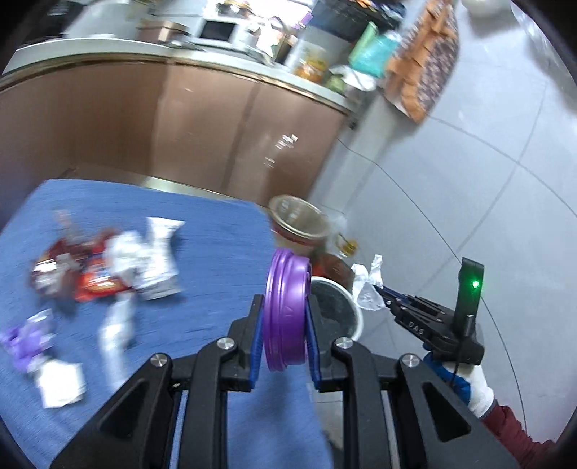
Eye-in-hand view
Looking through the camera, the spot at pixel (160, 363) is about 6.1 cm away.
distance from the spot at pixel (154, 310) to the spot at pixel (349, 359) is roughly 25.8 cm
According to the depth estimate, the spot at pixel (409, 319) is 20.4 cm from the camera.
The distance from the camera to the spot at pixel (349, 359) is 6.9 cm.
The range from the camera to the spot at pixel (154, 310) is 23.7 cm.
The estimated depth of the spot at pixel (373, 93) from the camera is 69.7 cm.
